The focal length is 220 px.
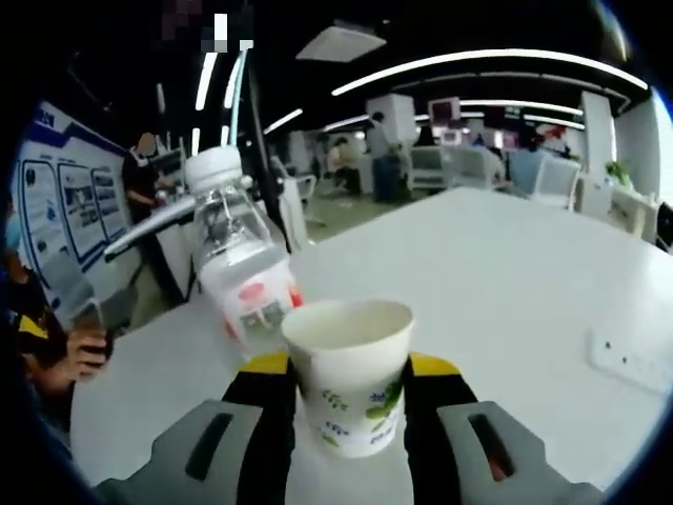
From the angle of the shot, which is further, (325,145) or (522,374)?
(325,145)

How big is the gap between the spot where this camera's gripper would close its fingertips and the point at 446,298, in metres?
0.142

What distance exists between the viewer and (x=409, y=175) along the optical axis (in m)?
2.609

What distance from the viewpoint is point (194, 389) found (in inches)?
5.84

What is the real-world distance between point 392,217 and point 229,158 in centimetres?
43.4

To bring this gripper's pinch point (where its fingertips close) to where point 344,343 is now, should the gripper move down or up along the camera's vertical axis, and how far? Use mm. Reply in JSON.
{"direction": "up", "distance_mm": 23}

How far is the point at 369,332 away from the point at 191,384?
0.201 metres

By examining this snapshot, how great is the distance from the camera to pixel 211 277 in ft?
0.318

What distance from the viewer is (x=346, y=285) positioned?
0.923 ft

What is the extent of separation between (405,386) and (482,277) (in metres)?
0.220

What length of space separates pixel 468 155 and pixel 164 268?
2.849m

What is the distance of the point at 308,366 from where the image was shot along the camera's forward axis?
0.078 metres

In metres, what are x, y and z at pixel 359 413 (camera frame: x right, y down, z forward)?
(0.005, 0.071, 0.082)

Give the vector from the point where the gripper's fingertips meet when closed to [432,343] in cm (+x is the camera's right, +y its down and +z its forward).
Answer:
(6.5, 2.3, 5.1)

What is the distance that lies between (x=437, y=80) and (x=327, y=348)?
18.711ft

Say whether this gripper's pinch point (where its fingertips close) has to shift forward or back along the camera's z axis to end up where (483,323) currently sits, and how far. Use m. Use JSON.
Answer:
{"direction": "forward", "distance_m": 0.056}

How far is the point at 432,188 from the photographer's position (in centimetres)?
243.7

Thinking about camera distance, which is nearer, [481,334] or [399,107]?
[481,334]

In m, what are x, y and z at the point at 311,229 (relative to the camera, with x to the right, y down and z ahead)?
(-0.457, -0.340, 2.871)

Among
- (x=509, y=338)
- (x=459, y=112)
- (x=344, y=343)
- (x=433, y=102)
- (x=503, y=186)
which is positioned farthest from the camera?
(x=433, y=102)

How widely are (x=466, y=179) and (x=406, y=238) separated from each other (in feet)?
6.887

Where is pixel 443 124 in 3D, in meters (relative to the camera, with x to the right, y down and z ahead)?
(1.376, -1.879, 2.581)

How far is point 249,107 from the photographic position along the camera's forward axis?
1.152ft

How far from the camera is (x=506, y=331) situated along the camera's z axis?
16.5 centimetres

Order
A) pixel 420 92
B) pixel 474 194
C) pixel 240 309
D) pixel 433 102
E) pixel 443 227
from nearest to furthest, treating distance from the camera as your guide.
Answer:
pixel 240 309 → pixel 443 227 → pixel 474 194 → pixel 433 102 → pixel 420 92

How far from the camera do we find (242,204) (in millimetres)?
102
